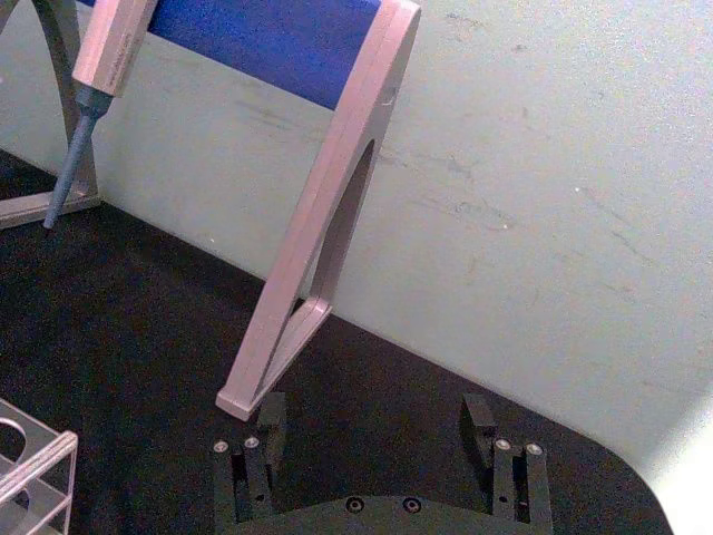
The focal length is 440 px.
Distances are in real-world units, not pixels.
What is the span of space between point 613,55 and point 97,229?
1.560ft

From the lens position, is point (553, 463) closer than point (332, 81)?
No

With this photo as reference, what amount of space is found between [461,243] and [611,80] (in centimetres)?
16.7

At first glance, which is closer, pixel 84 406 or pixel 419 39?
pixel 84 406

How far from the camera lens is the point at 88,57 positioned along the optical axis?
0.257 m

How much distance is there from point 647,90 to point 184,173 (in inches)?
16.30

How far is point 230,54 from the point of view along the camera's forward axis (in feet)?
0.888

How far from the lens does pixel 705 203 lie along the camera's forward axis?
33.4 cm

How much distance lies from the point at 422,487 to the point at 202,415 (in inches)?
6.17

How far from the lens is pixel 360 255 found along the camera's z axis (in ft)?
1.402

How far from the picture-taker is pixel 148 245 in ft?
1.446

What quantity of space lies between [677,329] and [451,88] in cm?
28.0

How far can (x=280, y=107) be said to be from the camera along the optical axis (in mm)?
402

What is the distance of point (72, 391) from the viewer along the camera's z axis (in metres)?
0.269

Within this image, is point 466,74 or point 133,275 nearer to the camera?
point 466,74

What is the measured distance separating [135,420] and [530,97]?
14.29 inches

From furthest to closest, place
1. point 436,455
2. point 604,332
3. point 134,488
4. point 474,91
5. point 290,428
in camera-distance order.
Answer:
1. point 604,332
2. point 474,91
3. point 436,455
4. point 290,428
5. point 134,488

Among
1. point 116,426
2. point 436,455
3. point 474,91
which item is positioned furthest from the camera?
point 474,91

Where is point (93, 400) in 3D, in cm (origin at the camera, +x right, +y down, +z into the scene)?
(-16.1, 8.2, 26.8)

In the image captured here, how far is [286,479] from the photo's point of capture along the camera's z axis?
268mm

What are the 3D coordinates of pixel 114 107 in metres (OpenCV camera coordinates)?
(-0.247, -0.166, 0.449)

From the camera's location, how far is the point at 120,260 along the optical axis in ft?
1.317

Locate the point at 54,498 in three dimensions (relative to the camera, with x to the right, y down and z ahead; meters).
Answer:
(-0.125, 0.096, 0.181)
